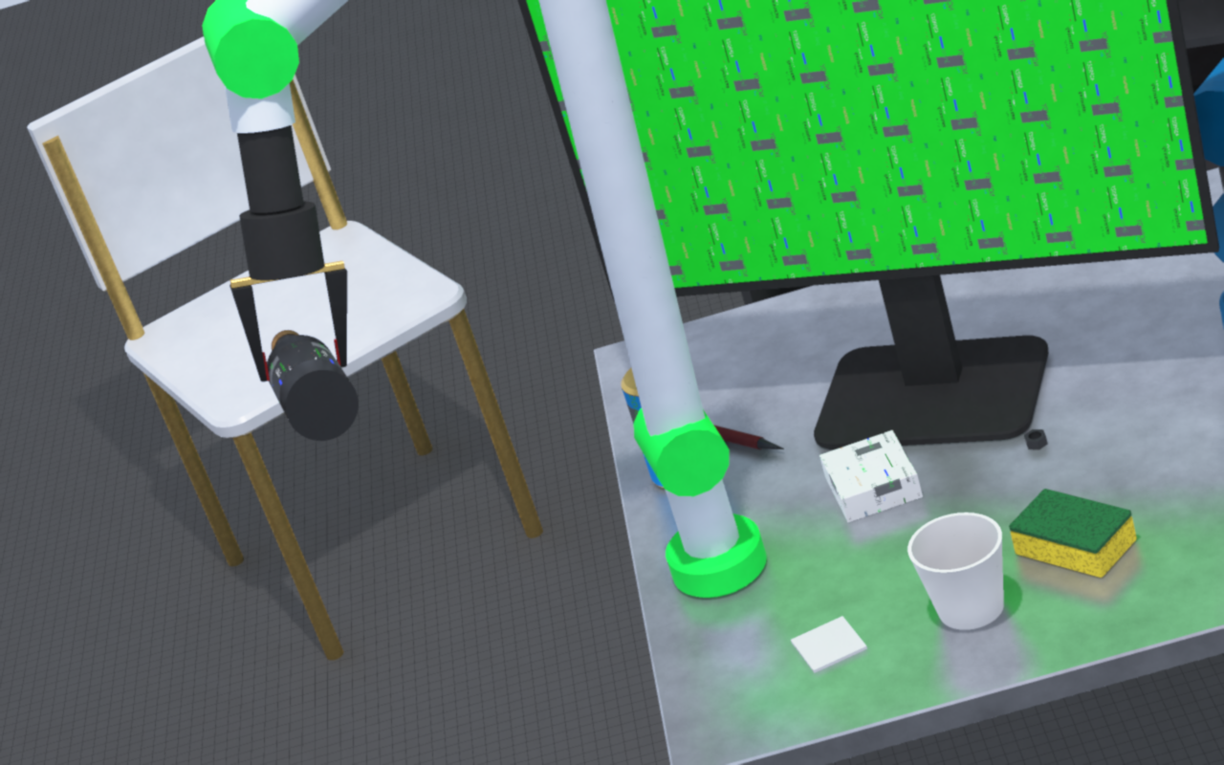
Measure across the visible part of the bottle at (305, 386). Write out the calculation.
Real size ≈ 5.8 cm
Endpoints: (279, 403), (339, 365)
Size in the image = √((339 - 279)² + (403 - 365)²) = 71 px
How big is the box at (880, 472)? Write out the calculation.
Real size ≈ 7.8 cm
Endpoints: (832, 489), (909, 462)
Size in the image = √((909 - 832)² + (489 - 462)²) = 82 px
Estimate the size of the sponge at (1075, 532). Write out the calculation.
Real size ≈ 10.3 cm
Endpoints: (1017, 517), (1129, 547)
Size in the image = √((1129 - 1017)² + (547 - 517)²) = 116 px
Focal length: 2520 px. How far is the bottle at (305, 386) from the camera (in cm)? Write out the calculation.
Distance = focal length × real size / size in the image = 2520 × 5.8 / 71 = 205.9 cm
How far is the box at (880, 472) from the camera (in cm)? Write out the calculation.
Distance = focal length × real size / size in the image = 2520 × 7.8 / 82 = 239.7 cm
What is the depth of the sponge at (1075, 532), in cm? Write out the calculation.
Distance = focal length × real size / size in the image = 2520 × 10.3 / 116 = 223.8 cm
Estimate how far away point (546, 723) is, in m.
3.64
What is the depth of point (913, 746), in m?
3.39
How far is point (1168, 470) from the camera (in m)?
2.32
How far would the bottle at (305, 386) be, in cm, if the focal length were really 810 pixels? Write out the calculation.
Distance = focal length × real size / size in the image = 810 × 5.8 / 71 = 66.2 cm
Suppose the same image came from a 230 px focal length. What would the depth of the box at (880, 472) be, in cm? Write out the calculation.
Distance = focal length × real size / size in the image = 230 × 7.8 / 82 = 21.9 cm
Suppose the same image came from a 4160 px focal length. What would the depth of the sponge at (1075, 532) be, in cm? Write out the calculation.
Distance = focal length × real size / size in the image = 4160 × 10.3 / 116 = 369.4 cm
